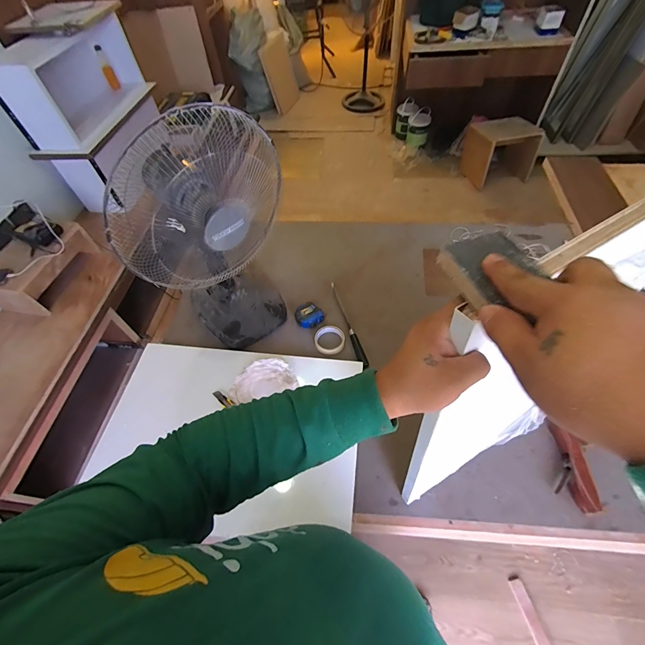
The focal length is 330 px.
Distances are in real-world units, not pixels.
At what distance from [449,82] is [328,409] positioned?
86.90 inches

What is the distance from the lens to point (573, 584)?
3.505 feet

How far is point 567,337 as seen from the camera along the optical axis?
0.556 ft

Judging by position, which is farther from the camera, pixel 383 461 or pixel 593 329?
pixel 383 461

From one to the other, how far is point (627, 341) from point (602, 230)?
22.4 cm

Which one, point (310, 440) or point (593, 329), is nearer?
point (593, 329)

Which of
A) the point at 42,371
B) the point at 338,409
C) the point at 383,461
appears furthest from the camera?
the point at 42,371

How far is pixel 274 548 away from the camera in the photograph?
0.295m

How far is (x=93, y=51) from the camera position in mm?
1530

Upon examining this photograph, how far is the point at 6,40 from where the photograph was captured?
1346mm

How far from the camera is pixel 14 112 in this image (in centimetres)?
135.3

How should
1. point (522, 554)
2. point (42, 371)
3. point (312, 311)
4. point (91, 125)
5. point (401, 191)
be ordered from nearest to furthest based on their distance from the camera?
point (312, 311) < point (522, 554) < point (42, 371) < point (91, 125) < point (401, 191)

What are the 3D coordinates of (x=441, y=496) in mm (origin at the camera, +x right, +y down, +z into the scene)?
(259, 380, 724)

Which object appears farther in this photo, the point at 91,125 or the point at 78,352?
the point at 91,125

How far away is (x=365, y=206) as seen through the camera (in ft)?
7.320

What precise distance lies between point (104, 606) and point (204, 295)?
940 mm

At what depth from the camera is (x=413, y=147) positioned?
2.453 m

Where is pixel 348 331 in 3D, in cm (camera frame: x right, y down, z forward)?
(7.7, 2.6, 99.5)

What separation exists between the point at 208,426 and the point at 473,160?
236.5 centimetres

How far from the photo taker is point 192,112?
1.887 feet

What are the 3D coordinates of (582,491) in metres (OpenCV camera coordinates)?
(0.544, 0.353, 0.696)

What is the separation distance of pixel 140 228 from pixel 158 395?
49.6 centimetres

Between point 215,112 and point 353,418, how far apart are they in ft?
1.965
